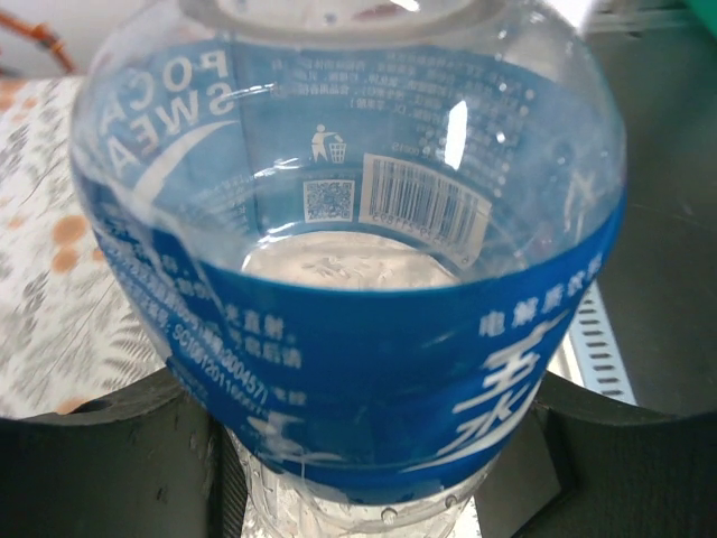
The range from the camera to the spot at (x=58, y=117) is 57.6 centimeters.
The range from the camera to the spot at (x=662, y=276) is 43.8 centimeters.
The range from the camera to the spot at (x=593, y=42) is 60.4 centimeters.
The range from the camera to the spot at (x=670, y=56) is 58.5 centimeters.
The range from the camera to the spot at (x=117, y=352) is 42.2 centimeters.
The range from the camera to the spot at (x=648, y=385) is 39.0 centimeters.
